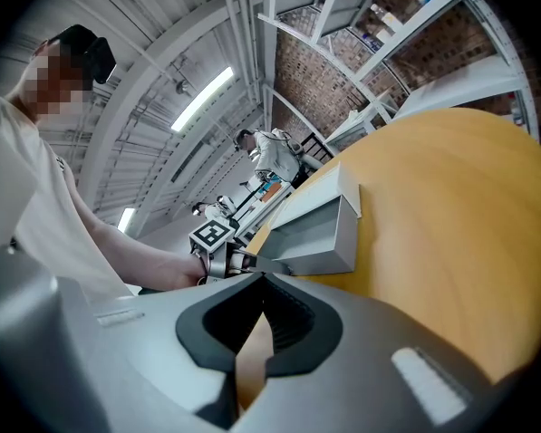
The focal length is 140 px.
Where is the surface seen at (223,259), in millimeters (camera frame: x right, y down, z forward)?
(-71, 66, 198)

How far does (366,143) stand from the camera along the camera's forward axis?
0.454 metres

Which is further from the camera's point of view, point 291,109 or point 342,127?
point 291,109

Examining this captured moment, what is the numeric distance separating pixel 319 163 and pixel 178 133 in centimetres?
255.3

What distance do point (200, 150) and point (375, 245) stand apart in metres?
3.562

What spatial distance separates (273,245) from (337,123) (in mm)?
2393

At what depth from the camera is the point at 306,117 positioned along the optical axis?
2308mm

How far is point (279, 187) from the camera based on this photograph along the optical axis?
1379 millimetres

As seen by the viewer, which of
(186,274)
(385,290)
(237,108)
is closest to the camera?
(385,290)

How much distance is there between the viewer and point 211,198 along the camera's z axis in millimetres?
4234

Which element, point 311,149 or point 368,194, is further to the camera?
point 311,149

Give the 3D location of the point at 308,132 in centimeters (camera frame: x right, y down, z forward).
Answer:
(85.0, -185.1, 267.7)

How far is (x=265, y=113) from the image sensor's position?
327.5cm

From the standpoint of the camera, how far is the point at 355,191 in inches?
10.57

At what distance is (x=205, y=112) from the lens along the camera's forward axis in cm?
210.6

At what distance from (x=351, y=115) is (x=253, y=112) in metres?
3.547

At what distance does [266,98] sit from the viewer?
256.2 cm

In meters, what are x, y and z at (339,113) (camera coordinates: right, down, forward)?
(1.033, -1.519, 1.610)

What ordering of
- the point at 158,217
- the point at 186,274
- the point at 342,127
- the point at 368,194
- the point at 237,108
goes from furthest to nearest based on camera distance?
the point at 158,217
the point at 237,108
the point at 342,127
the point at 368,194
the point at 186,274

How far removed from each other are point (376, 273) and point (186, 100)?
277.2 cm

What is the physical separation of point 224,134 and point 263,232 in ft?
12.422

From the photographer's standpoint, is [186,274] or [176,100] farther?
[176,100]

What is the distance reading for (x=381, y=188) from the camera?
23.5 centimetres
